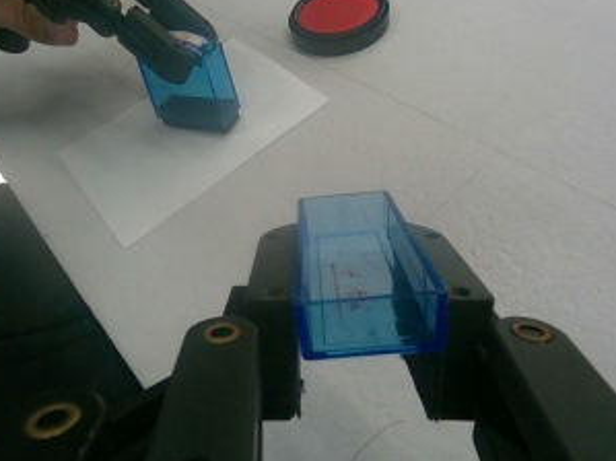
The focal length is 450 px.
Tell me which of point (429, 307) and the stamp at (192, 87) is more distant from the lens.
stamp at (192, 87)
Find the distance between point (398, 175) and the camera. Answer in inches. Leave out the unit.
9.1
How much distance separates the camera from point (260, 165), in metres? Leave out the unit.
0.252
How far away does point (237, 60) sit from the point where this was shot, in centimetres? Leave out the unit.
31.5
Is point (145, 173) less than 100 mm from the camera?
No.
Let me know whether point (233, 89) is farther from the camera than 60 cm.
No.
